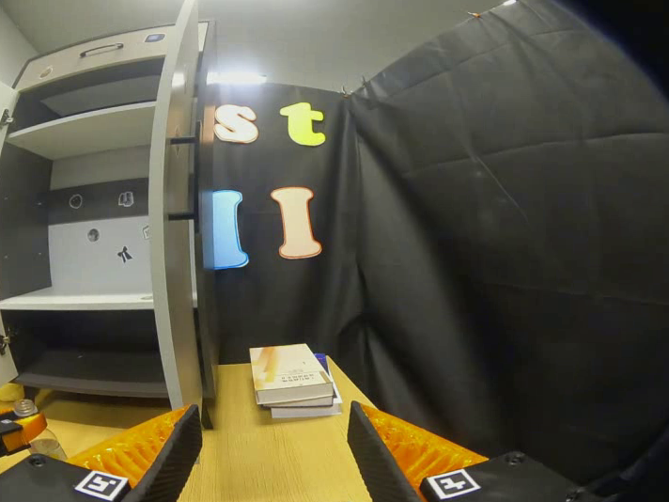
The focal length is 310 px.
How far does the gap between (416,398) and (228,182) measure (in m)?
1.139

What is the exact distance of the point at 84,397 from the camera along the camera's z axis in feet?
1.673

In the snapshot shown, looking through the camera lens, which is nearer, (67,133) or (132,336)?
(67,133)

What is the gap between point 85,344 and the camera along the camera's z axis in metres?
0.609

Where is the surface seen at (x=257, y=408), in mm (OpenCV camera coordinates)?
(-182, 458, 653)

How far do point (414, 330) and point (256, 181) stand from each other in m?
0.864

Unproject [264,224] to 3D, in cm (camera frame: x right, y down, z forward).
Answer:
(-26.3, -11.8, 111.5)

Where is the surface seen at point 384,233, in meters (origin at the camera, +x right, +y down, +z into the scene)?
(0.198, -0.078, 1.161)

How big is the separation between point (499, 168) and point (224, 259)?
901mm

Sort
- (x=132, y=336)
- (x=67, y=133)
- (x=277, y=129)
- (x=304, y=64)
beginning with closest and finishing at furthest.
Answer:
(x=67, y=133) → (x=132, y=336) → (x=277, y=129) → (x=304, y=64)

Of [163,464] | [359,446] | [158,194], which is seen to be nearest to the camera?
[163,464]

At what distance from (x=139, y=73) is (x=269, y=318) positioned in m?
1.031

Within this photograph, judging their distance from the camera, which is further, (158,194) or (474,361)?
(474,361)

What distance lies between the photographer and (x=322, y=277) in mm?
1215

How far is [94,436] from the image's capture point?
0.379 m

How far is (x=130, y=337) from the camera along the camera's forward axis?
685 mm

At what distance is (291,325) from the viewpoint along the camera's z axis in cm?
114.2

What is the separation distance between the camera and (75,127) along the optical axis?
453mm

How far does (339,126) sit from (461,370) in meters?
1.286

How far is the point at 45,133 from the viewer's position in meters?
0.410

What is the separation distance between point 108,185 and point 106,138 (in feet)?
0.561

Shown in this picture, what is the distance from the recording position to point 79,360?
51.0cm
